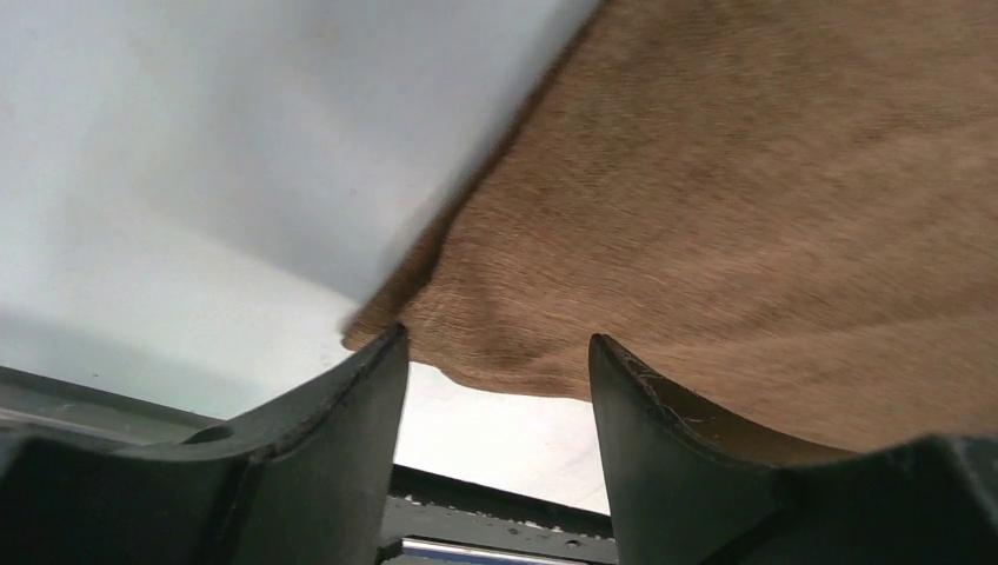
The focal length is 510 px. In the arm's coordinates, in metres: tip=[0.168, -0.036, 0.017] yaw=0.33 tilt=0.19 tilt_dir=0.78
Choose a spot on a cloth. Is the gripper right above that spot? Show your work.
Cloth: pixel (729, 211)
Spot straight below the gripper: (490, 317)
Error right in the picture ≈ 0.068 m
Error up in the picture ≈ 0.033 m
Picture right, in the arm's axes = (cos(yaw), sin(yaw)) = (cos(0.33), sin(0.33)) = (0.946, 0.324)
Picture up, in the arm's axes = (-sin(yaw), cos(yaw)) = (-0.324, 0.946)
Move = error right * picture right + error up * picture up = 0.068 * (0.946, 0.324) + 0.033 * (-0.324, 0.946) = (0.054, 0.053) m
Goal = tip + move = (0.168, -0.036) + (0.054, 0.053) = (0.222, 0.017) m
Distance to move = sqrt(0.054^2 + 0.053^2) = 0.076 m
Lined up (within 0.02 m)? 0.076 >= 0.02, so no
